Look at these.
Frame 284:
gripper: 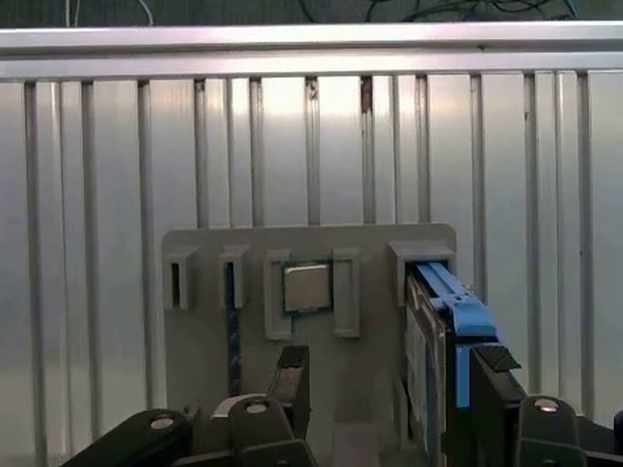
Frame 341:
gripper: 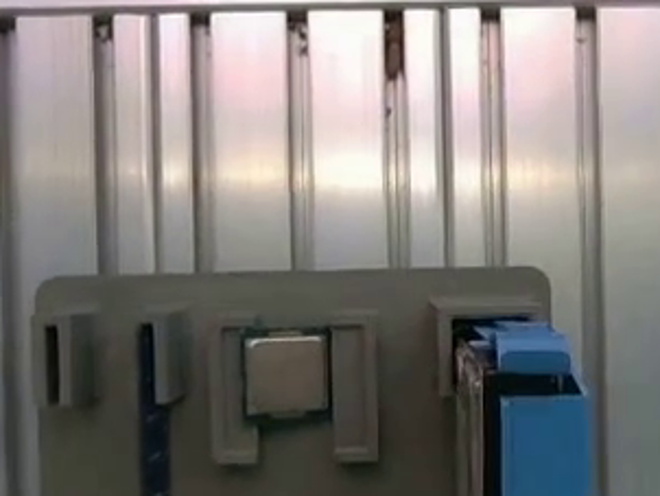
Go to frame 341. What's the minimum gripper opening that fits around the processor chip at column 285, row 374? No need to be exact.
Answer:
I'd put it at 31 millimeters.
